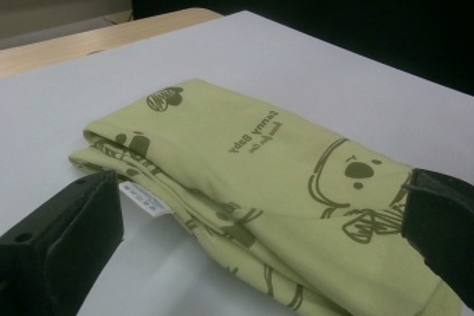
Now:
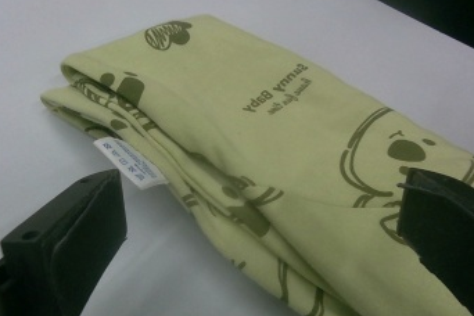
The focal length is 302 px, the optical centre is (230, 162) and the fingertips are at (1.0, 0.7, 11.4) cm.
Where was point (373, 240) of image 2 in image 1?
[338, 242]
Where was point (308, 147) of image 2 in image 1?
[282, 175]
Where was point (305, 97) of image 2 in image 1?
[278, 136]
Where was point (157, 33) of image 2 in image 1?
[156, 99]
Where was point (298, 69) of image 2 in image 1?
[270, 115]
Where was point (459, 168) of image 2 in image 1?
[399, 180]
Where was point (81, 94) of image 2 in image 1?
[100, 152]
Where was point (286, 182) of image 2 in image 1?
[265, 203]
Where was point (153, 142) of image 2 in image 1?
[159, 183]
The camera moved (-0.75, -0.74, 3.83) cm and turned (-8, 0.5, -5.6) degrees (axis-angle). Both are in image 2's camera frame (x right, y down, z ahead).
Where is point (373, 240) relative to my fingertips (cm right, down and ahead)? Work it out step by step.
Same point in image 1: (338, 242)
Lens distortion: small
Without the rotation = (338, 242) rotated by (8, -0.5, 5.6) degrees = (326, 208)
Shift in x = 326 − 373 = -47 px
Pixels from centre = 326 − 230 = 96 px
Depth = (focal length × move right − pixels from centre × move ahead) / shift = (302 × (-0.75) − 96 × 3.83) / (-47) = (-226.5 − 367.68) / (-47) = -594.18 / (-47) = 12.6 cm
Right of the camera = (x − centre x) × depth / focal length = (373 − 230) × 12.6 / 302 = 6.0 cm
Down from the camera = (y − centre y) × depth / focal length = (240 − 162) × 12.6 / 302 = 3.3 cm
Offset = (right, down, depth) − fingertips = (6.0, 3.3, 12.6) − (1.0, 0.7, 11.4) = (5.0, 2.6, 1.2) cm
Between the fingers? no
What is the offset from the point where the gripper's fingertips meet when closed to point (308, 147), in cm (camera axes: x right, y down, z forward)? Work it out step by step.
Same point in image 1: (282, 175)
Lens distortion: small
Without the rotation = (282, 175) rotated by (8, -0.5, 5.6) degrees = (280, 138)
Shift in x = 280 − 308 = -28 px
Pixels from centre = 280 − 230 = 50 px
Depth = (focal length × move right − pixels from centre × move ahead) / shift = (302 × (-0.75) − 50 × 3.83) / (-28) = (-226.5 − 191.5) / (-28) = -418 / (-28) = 14.9 cm
Right of the camera = (x − centre x) × depth / focal length = (308 − 230) × 14.9 / 302 = 3.8 cm
Down from the camera = (y − centre y) × depth / focal length = (147 − 162) × 14.9 / 302 = -0.7 cm
Offset = (right, down, depth) − fingertips = (3.8, -0.7, 14.9) − (1.0, 0.7, 11.4) = (2.8, -1.4, 3.5) cm
Between the fingers? no
